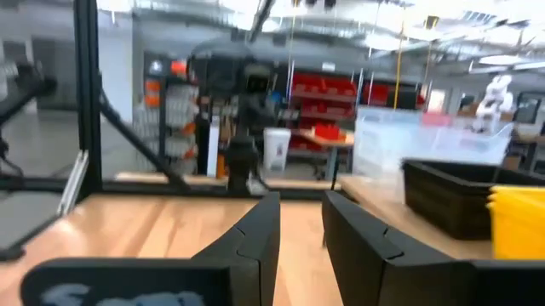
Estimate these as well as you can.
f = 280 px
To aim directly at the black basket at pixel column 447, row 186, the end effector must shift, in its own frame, down.
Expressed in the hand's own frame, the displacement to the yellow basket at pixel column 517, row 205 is 17.7 centimetres to the right, 5.4 centimetres down and 8.7 centimetres forward.
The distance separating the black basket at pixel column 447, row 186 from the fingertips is 24.1 centimetres.
